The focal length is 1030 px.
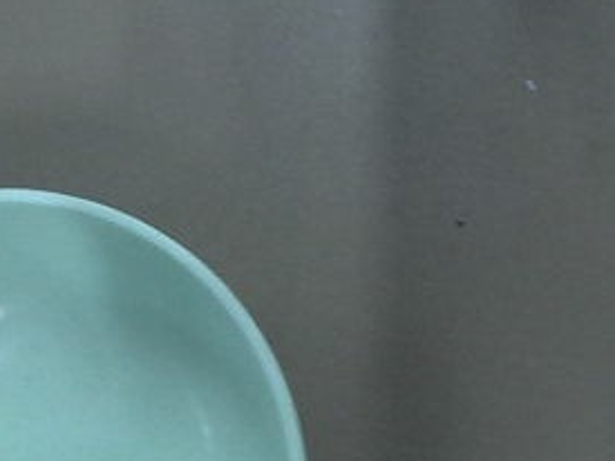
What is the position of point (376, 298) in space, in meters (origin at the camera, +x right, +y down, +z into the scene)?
(0.018, 0.018, 0.273)

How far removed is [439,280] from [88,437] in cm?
9.9

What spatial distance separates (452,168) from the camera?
27.5cm

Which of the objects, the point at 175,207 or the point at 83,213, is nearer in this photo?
the point at 83,213

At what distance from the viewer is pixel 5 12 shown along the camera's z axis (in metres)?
0.292

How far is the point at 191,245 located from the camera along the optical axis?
11.02 inches

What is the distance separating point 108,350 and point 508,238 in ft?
0.355

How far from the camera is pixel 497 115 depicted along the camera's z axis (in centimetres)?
27.5

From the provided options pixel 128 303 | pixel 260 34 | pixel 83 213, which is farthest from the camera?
pixel 260 34

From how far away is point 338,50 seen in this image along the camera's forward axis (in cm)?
28.1

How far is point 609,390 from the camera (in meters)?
0.264

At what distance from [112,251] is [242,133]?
0.054 metres

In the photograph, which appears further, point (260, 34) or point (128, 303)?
point (260, 34)

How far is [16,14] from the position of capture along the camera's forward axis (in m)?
0.292

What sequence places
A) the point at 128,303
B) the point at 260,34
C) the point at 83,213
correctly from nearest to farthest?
the point at 83,213, the point at 128,303, the point at 260,34

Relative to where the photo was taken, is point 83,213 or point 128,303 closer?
point 83,213

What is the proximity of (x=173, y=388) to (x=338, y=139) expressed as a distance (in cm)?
7.8

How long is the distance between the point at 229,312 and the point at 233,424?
0.038m

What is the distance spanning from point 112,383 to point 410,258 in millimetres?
83

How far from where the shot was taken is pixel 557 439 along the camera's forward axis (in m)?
0.264

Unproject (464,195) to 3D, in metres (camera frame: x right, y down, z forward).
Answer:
(0.042, -0.009, 0.274)

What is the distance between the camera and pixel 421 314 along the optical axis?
272mm

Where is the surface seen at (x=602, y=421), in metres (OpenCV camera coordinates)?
(0.076, 0.050, 0.263)
